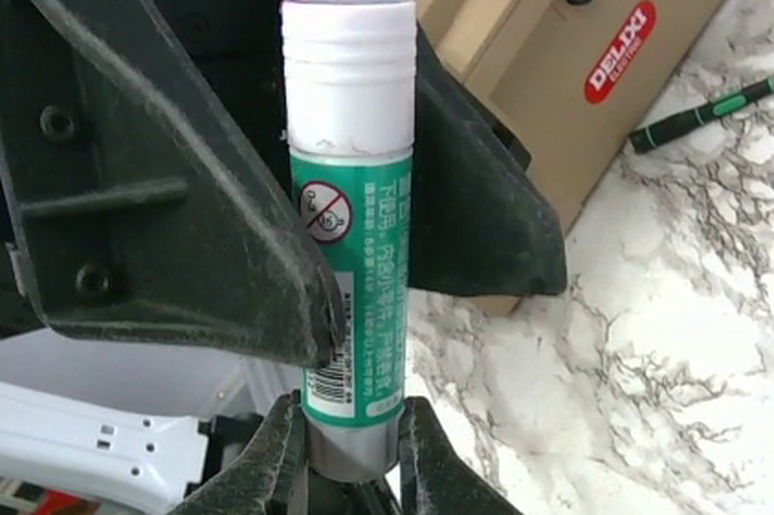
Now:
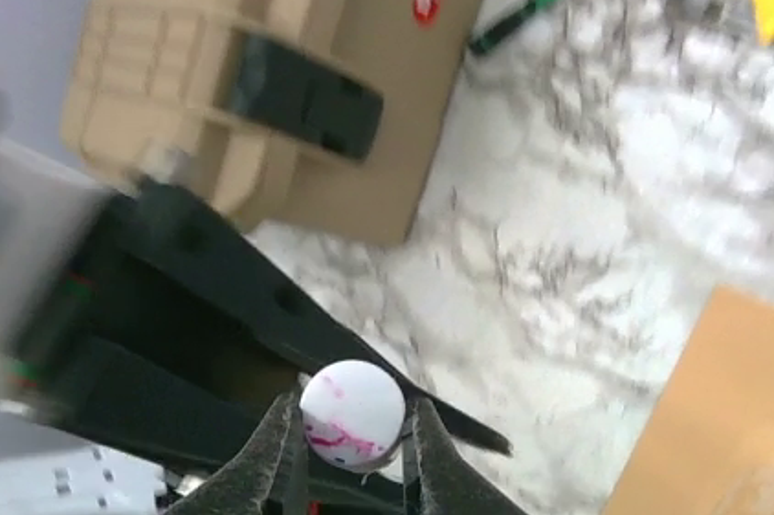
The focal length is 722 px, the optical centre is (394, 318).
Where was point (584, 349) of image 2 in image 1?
[672, 473]
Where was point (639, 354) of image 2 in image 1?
[734, 496]
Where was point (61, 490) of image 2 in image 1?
[102, 444]
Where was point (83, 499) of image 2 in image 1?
[119, 460]
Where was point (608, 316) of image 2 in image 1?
[709, 444]
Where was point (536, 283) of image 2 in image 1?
[638, 388]
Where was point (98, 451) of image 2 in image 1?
[148, 420]
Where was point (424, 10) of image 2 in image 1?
[596, 89]
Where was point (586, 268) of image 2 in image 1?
[697, 387]
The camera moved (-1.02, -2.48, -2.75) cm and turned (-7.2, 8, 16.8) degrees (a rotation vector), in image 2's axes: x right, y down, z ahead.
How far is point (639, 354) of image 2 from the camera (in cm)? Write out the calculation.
In image 1: (734, 496)
Lens distortion: small
With the camera's turn undone = (734, 496) rotated by (7.2, -8, -16.8) degrees = (636, 313)
Shift in y = 313 - 354 = -41 px
Pixels from centre = 313 - 318 = -5 px
Depth = (focal length * move down - pixels from centre * move ahead) / shift = (722 * (-2.48) - (-5) * (-2.75)) / (-41) = (-1790.56 - 13.75) / (-41) = -1804.31 / (-41) = 44.0 cm
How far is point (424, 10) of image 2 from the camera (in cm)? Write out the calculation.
In image 1: (596, 89)
Lens distortion: small
With the camera's turn undone = (596, 89) rotated by (7.2, -8, -16.8) degrees = (410, -44)
Shift in y = -44 - 10 = -54 px
Pixels from centre = -44 - 318 = -362 px
Depth = (focal length * move down - pixels from centre * move ahead) / shift = (722 * (-2.48) - (-362) * (-2.75)) / (-54) = (-1790.56 - 995.5) / (-54) = -2786.06 / (-54) = 51.6 cm
